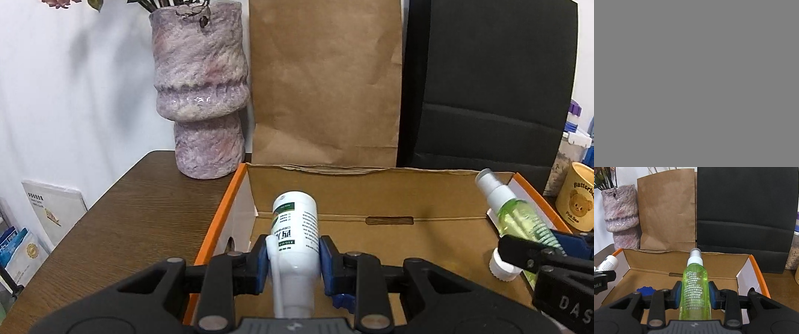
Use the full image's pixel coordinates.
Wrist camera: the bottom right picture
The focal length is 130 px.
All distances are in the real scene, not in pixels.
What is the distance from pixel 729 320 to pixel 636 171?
1.727 ft

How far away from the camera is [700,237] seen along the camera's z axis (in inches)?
13.08

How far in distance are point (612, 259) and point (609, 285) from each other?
0.348 ft

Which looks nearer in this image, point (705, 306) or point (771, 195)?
point (705, 306)

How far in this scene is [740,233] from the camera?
0.31m

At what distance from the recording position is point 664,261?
0.32 meters

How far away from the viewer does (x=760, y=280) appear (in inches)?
7.88

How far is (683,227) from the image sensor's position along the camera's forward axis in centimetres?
37.3

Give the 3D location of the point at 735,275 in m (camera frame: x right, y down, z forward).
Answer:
(0.094, 0.059, 0.304)

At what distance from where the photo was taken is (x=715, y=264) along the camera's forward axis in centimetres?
29.8

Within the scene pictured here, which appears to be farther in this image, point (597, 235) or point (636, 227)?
point (597, 235)

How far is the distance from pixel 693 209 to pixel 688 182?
80 millimetres

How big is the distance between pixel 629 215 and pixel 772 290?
0.46m

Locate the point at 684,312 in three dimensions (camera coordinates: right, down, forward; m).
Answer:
(-0.009, 0.048, 0.095)

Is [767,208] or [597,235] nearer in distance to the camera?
[767,208]

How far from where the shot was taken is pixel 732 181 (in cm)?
26.0

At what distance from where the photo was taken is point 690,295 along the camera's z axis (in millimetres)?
105
